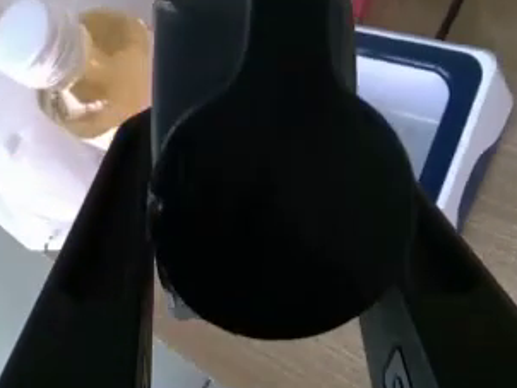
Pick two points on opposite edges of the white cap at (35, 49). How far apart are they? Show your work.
True size ~ 3.6 cm
Edges: (17, 81), (57, 11)
Size in pixels = sqrt((57 - 17)**2 + (81 - 11)**2) = 81 px
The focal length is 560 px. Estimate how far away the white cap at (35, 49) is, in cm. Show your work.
Depth = focal length * true size / size in pixels = 560 * 3.6 / 81 = 24.9 cm
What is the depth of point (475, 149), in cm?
24.8
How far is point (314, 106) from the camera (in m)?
0.071
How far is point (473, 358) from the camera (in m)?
0.071
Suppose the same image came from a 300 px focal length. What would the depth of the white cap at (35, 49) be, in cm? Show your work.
Depth = focal length * true size / size in pixels = 300 * 3.6 / 81 = 13.3 cm
